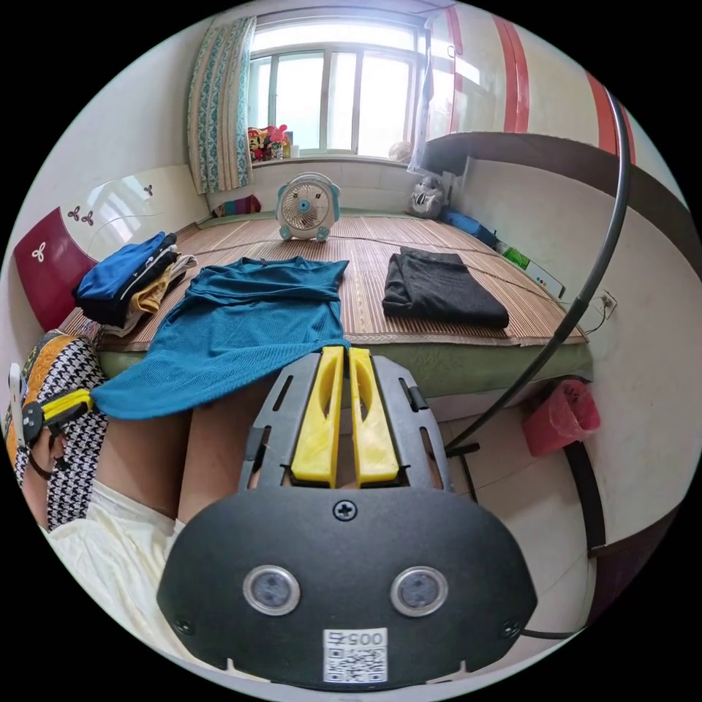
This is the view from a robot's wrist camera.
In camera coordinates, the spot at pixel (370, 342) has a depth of thirty-nine centimetres.
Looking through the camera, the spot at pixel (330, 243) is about seventy-six centimetres away.
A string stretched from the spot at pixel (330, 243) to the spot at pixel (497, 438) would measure one hundred eight centimetres.
